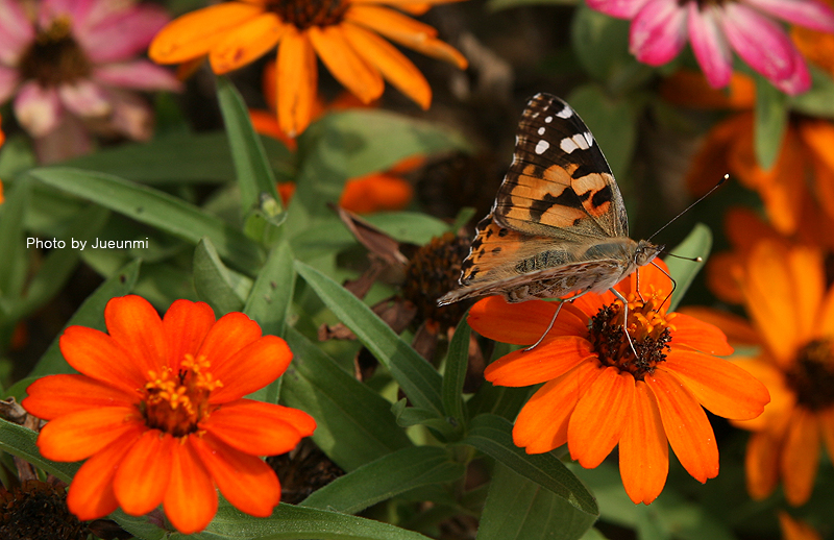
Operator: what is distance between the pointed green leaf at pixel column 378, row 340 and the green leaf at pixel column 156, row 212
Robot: 0.055 meters.
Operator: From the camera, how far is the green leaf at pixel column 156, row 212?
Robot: 0.217 meters.
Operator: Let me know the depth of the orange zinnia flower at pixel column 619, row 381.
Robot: 0.178 meters.
